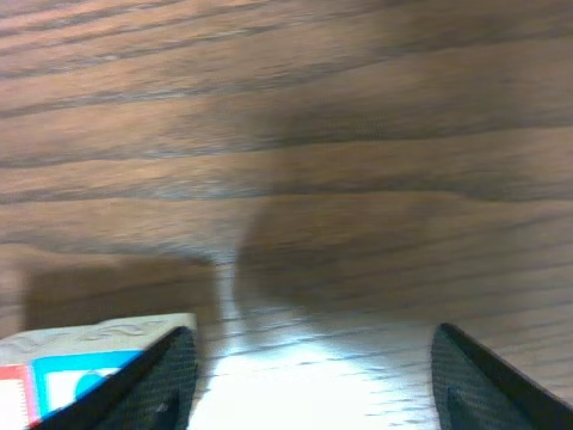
Let me know whether the spot at (118,289) is farther from the camera than 24 centimeters. Return a boolean. Answer: False
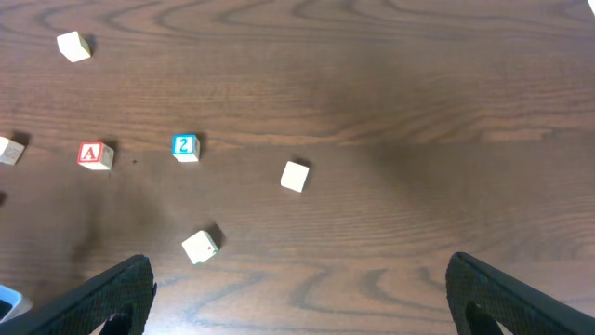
Let me know whether the spot at (37,35) is farther from the camera than 100 centimeters. Return a boolean. Answer: False
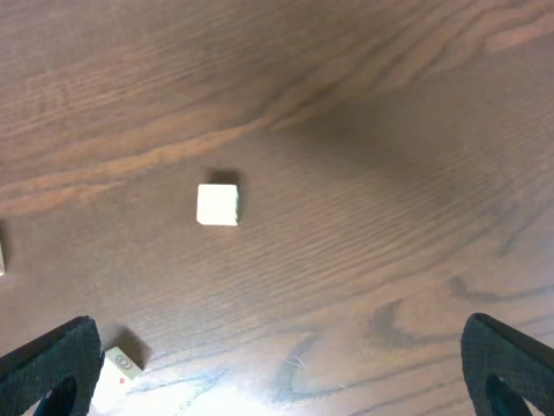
Let me know whether the spot at (471,394) is farther from the camera than 20 centimeters. Return a boolean. Answer: False
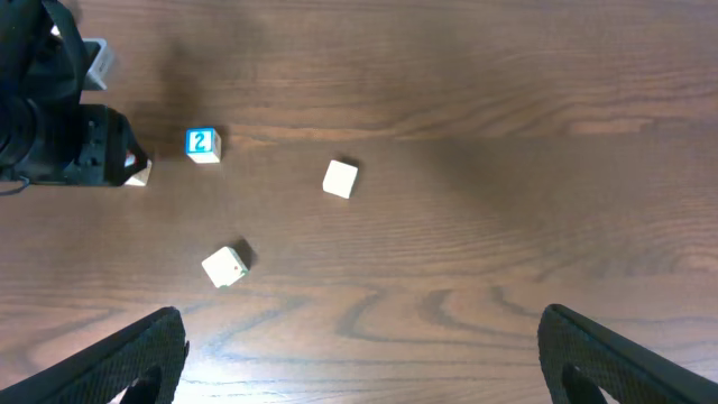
Let me know whether the spot at (19,156) is farther from the camera than 10 centimeters. Return a boolean. Answer: True
